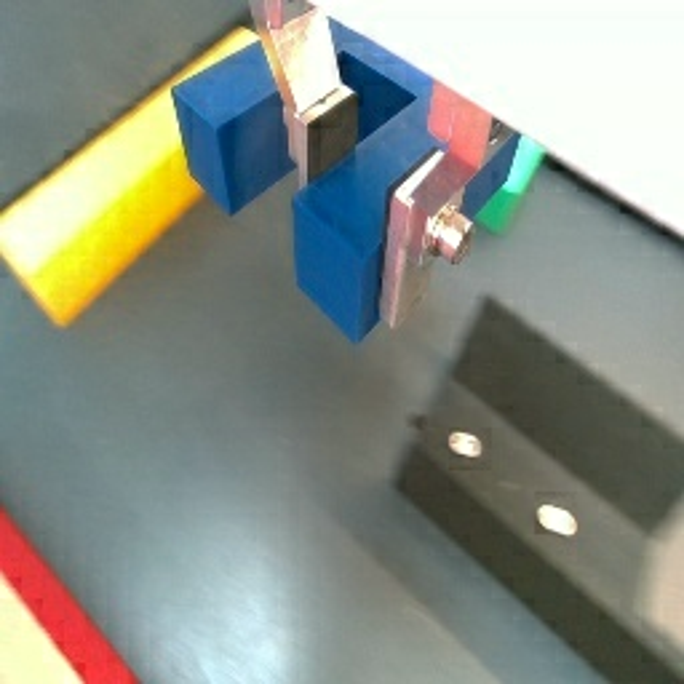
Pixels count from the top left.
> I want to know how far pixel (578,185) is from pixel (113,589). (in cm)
approximately 36.0 centimeters
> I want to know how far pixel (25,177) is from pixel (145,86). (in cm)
approximately 9.9 centimeters
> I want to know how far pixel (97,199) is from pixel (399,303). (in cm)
approximately 18.9 centimeters
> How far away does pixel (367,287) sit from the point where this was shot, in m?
approximately 0.132 meters
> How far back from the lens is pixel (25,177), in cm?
approximately 27.1 centimeters
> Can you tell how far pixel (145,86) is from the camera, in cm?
approximately 31.7 centimeters
